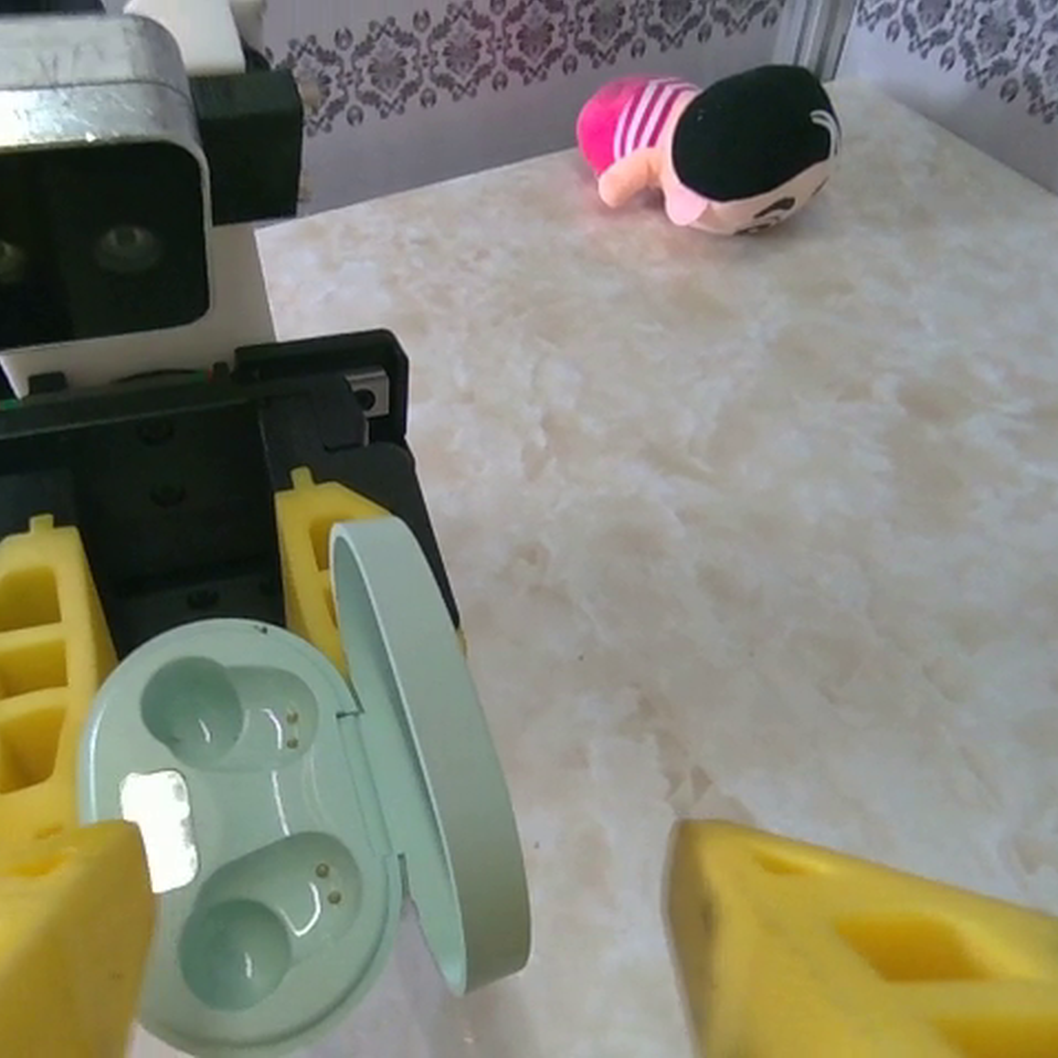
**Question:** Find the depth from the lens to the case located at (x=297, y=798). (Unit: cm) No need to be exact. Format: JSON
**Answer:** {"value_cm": 12}

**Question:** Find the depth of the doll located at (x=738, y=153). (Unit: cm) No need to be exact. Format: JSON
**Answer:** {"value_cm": 53}

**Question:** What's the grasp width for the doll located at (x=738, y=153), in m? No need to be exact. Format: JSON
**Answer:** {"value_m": 0.09}

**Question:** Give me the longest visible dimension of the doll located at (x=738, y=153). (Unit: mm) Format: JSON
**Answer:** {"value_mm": 164}

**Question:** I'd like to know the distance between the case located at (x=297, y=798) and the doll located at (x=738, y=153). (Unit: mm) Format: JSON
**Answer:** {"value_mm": 534}

